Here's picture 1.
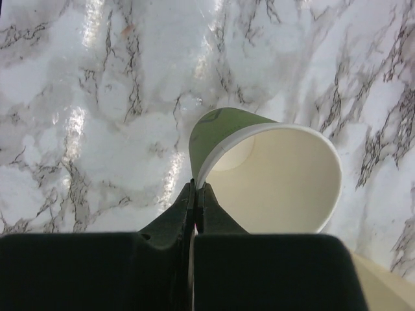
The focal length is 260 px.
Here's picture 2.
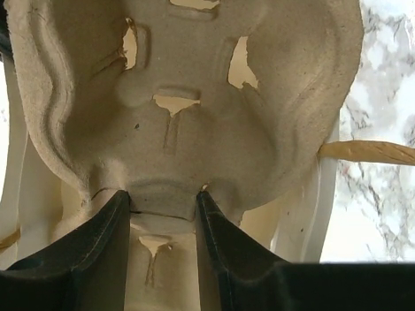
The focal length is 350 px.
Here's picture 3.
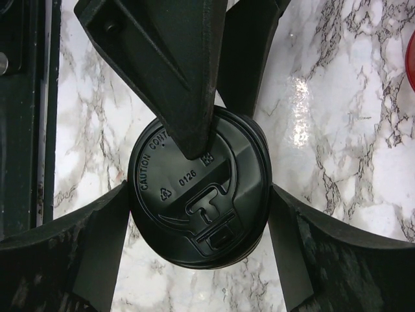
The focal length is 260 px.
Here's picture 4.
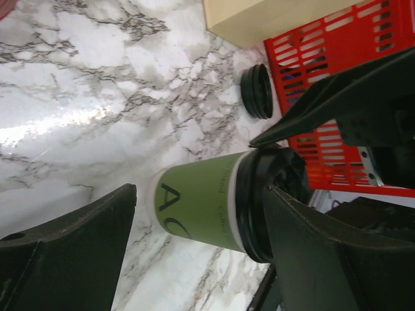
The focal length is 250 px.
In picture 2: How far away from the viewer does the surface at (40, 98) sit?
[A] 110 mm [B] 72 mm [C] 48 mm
A
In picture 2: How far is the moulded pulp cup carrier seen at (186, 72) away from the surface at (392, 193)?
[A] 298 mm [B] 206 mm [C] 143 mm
A
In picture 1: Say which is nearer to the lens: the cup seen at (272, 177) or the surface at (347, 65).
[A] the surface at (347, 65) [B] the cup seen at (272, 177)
B
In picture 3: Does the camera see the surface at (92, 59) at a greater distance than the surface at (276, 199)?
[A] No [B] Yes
B
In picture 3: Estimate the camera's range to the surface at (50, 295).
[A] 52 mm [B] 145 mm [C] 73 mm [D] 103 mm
C
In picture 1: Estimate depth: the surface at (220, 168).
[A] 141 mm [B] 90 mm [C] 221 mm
C
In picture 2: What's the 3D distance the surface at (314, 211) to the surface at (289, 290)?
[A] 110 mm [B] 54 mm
A
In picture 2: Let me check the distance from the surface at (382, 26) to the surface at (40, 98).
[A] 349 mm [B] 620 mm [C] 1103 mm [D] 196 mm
A
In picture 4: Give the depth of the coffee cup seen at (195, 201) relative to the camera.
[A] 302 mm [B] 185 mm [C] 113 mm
B
